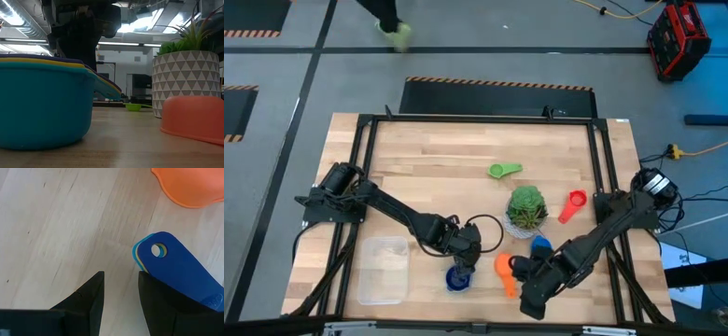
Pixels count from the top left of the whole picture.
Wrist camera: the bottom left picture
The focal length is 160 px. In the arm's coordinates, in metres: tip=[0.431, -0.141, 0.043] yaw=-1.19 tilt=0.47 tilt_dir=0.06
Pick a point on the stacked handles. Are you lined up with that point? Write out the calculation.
Stacked handles: pixel (178, 275)
Going straight down, the gripper lands at: (110, 274)
Error right in the picture ~ 0.034 m
Error up in the picture ~ 0.001 m
Picture right, in the arm's axes = (cos(yaw), sin(yaw)) = (cos(-1.19), sin(-1.19)) = (0.372, -0.928)
Picture up, in the arm's axes = (-sin(yaw), cos(yaw)) = (0.928, 0.372)
Move = error right * picture right + error up * picture up = 0.034 * (0.372, -0.928) + 0.001 * (0.928, 0.372) = (0.014, -0.031) m
New position = tip + move = (0.431, -0.141) + (0.014, -0.031) = (0.445, -0.172) m
Length of the move = sqrt(0.014**2 + (-0.031)**2) = 0.034 m
Lined up (within 0.02 m)? 0.034 >= 0.02, so no
